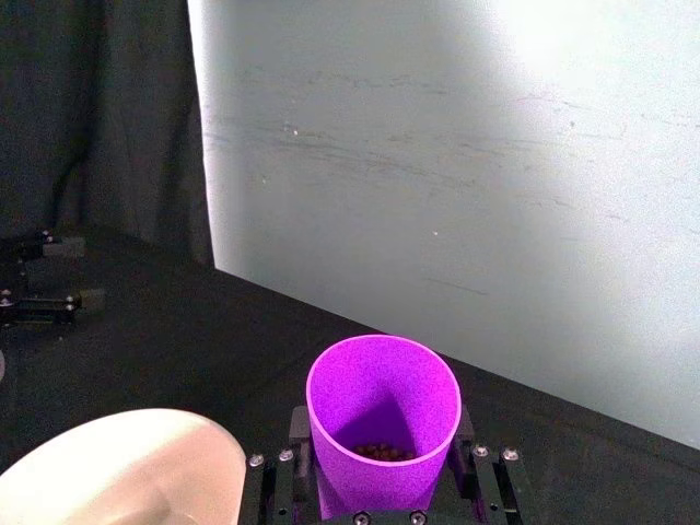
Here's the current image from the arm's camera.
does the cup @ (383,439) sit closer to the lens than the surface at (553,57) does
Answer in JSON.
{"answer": true}

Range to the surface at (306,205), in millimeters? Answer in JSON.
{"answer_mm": 902}

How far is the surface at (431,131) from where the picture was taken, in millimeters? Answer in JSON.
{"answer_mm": 716}

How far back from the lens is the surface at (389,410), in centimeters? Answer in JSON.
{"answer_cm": 16.9}

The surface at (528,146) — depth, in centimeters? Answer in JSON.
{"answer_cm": 64.5}

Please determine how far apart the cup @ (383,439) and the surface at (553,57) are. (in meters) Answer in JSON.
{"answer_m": 0.615}

